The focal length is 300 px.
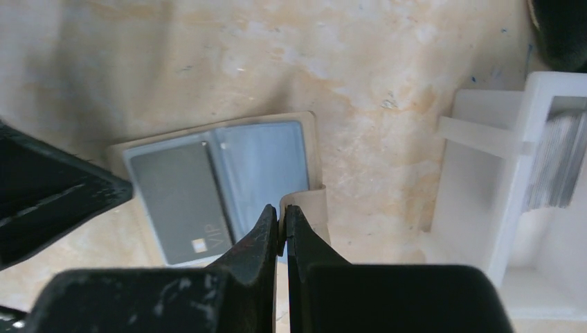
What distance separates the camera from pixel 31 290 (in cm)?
23.6

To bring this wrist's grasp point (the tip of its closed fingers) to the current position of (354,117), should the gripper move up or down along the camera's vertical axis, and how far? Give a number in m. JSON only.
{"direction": "up", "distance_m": 0.056}

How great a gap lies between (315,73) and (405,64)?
6.2 centimetres

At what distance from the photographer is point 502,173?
0.507ft

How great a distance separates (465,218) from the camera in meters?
0.191

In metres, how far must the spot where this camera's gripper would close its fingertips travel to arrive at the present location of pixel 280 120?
0.081

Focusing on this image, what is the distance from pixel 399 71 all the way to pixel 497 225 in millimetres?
114

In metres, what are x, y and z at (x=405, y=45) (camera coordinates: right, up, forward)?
(0.075, 0.082, 0.200)

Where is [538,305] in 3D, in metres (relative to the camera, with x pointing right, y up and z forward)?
(0.184, -0.103, 0.222)

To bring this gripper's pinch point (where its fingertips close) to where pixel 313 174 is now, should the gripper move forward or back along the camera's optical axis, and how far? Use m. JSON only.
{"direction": "forward", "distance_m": 0.067}

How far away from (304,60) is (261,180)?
8.7cm

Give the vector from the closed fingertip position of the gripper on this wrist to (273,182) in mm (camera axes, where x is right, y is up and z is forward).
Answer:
(-11, 11, 65)

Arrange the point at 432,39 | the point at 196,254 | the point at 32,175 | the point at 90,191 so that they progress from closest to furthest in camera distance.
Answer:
the point at 32,175
the point at 90,191
the point at 432,39
the point at 196,254

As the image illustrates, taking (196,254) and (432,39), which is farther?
(196,254)

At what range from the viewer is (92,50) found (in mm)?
189

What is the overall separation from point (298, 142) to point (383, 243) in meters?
0.111

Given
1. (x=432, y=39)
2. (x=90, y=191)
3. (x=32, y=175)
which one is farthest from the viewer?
(x=432, y=39)

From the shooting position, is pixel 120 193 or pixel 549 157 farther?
pixel 120 193

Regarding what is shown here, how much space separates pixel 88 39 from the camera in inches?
7.36

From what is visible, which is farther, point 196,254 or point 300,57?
point 196,254

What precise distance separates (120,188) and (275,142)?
0.346ft

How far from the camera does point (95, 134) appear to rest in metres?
0.204

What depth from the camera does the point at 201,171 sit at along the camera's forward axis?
209mm

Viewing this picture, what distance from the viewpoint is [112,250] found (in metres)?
0.230

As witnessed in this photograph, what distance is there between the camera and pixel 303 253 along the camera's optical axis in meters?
0.086

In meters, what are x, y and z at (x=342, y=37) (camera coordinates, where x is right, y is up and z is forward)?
(0.032, 0.086, 0.196)

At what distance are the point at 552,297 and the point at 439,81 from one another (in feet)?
0.620
